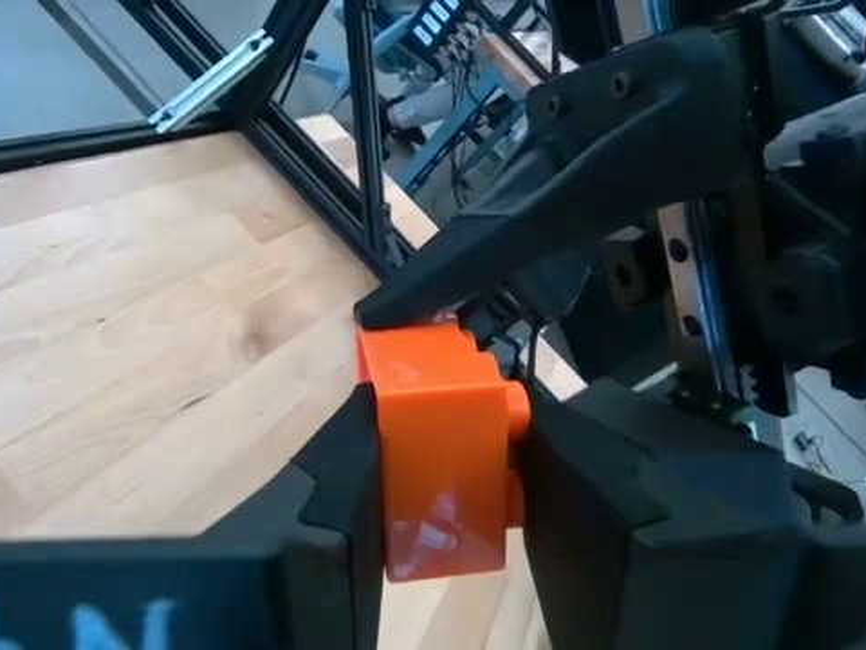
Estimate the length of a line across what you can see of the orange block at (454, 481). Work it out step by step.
Actual span: about 4.7 cm
Opposite edges: (436, 324), (465, 575)
Span in pixels = sqrt((465 - 436)^2 + (575 - 324)^2) = 253 px
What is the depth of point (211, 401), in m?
0.442
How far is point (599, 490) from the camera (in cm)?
6.9
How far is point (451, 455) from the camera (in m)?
0.088
